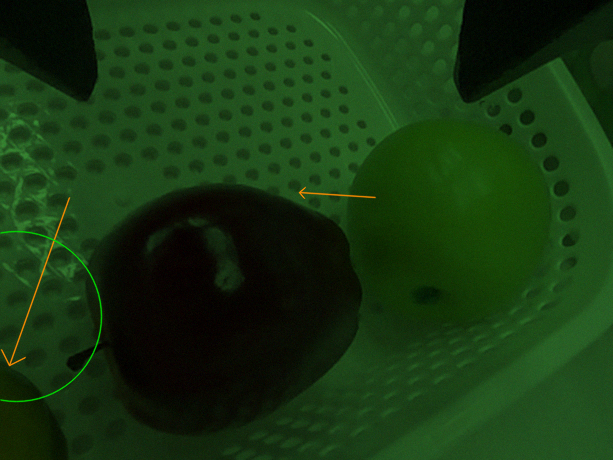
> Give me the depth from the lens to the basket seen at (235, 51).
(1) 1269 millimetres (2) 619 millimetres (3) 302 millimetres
(3) 302 millimetres
